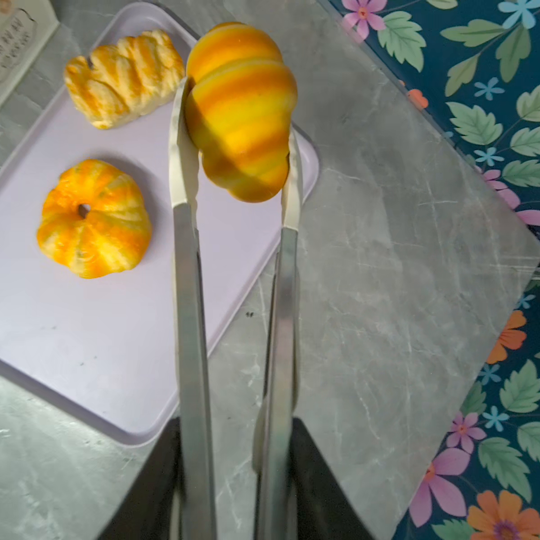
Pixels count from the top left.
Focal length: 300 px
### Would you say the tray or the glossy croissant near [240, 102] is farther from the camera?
tray

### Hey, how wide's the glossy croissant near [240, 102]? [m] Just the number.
0.050

